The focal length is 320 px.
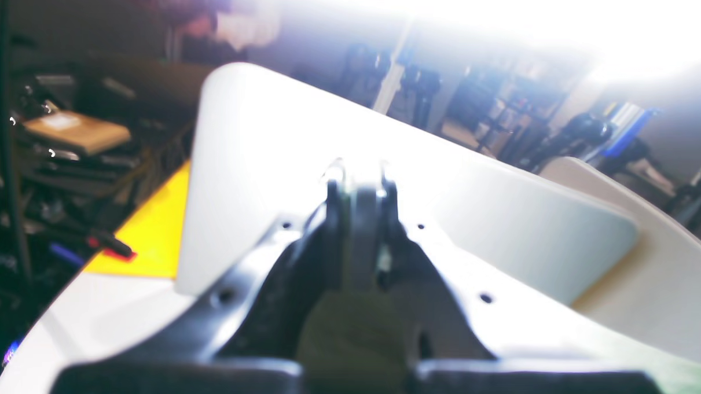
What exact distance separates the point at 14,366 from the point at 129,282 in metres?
0.189

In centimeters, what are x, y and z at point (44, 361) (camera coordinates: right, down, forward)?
(-44.5, 24.0, 45.0)

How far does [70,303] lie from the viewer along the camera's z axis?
0.530m

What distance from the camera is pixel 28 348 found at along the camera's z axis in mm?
456

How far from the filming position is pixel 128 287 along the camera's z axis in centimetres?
58.9

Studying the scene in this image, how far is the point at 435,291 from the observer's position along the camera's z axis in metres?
0.068

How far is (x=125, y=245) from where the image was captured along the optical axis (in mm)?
630

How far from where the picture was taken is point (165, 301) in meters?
0.589

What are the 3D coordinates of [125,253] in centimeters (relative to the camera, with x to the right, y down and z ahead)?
(-44.4, 11.1, 62.1)

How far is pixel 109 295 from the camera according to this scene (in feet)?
1.853

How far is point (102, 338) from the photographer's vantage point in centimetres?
50.2

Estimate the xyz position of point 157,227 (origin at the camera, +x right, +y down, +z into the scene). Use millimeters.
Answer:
(-437, 68, 714)

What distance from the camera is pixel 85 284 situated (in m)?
0.566

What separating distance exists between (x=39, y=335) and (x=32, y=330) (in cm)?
1.3

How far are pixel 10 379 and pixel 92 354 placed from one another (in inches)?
3.55
